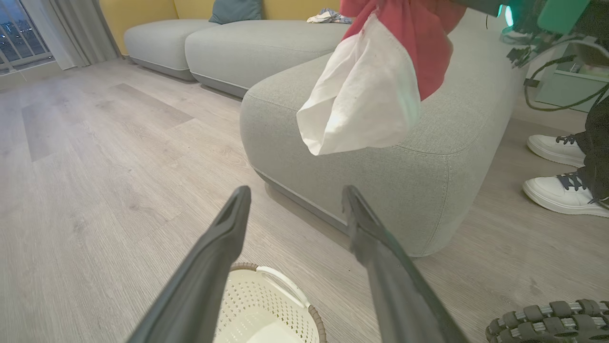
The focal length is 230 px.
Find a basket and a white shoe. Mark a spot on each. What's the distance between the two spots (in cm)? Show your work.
Basket: at (269, 315), depth ~ 46.8 cm
White shoe: at (559, 149), depth ~ 78.8 cm
Offset in the image plane ~ 105.2 cm
Depth offset = 78.8 - 46.8 = 32.0 cm
Distance = sqrt(offset in the image plane**2 + depth offset**2) = sqrt(105.2**2 + 32.0**2) = 110.0 cm
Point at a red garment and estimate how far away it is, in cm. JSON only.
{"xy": [419, 20], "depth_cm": 18.6}
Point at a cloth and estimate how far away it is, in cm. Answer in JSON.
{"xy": [329, 15], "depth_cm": 124.7}
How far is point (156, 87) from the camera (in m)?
1.73
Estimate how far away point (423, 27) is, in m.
0.19
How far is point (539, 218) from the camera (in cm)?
62.5
